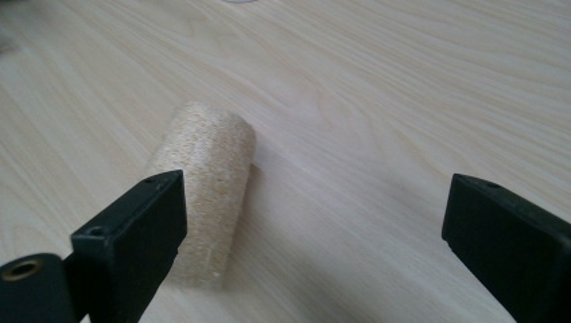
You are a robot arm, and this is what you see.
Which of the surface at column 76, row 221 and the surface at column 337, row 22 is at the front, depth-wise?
the surface at column 76, row 221
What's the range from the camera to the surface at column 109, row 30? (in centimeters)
25.2 cm
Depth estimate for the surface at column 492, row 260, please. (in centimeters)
7.3 cm
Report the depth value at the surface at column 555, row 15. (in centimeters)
22.9 cm
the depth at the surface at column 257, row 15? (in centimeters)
25.0 cm
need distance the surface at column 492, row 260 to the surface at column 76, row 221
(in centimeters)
19.3 cm
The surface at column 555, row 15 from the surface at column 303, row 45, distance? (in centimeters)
19.9 cm
